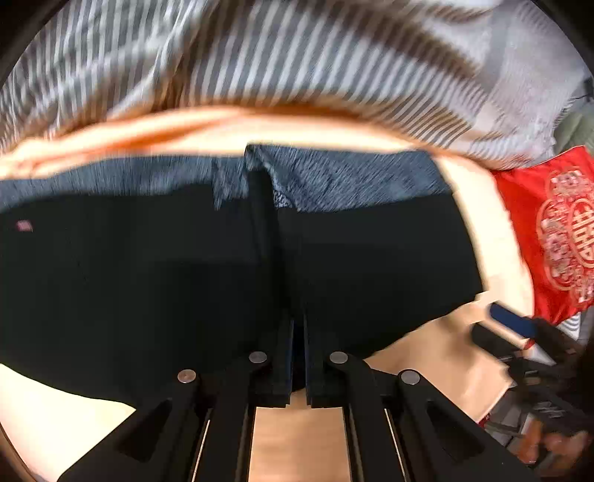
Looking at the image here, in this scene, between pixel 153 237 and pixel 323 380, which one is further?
pixel 153 237

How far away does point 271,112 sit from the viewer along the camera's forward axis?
202mm

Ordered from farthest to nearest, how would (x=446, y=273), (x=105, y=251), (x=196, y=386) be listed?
(x=446, y=273) > (x=105, y=251) > (x=196, y=386)

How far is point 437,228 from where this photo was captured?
173mm

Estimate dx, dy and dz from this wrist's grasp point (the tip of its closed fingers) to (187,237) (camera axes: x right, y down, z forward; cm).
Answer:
(-7.0, -4.4, 0.3)

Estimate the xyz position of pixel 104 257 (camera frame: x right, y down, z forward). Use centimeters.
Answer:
(-13.4, 0.4, 11.6)

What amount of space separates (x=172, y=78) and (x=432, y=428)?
0.941 feet

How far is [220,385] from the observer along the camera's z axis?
0.061 m

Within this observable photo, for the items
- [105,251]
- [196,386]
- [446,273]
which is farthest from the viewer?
[446,273]

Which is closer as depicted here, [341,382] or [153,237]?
[341,382]

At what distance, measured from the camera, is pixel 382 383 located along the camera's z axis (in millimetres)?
63

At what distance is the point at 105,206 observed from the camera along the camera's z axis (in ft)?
0.413

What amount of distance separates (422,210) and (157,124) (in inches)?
9.96

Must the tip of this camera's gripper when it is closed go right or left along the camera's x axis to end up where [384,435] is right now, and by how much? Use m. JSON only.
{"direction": "right", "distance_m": 0.021}

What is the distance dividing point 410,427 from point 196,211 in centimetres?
15.6

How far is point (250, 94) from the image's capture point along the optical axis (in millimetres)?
180

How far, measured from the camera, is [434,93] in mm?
187

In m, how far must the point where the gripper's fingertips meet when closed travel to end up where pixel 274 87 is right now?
0.198

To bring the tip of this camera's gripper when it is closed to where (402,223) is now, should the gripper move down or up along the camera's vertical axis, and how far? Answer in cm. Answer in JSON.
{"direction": "up", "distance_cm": 5.7}

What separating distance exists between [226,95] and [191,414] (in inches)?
9.44

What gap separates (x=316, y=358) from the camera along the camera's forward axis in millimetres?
77

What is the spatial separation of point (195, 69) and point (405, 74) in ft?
0.693

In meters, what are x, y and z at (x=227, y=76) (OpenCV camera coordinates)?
(-0.066, -0.163, 0.160)

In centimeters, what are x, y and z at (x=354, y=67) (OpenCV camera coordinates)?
(5.4, -17.7, 16.3)

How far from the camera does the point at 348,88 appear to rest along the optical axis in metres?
0.184

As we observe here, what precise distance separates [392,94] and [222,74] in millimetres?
176
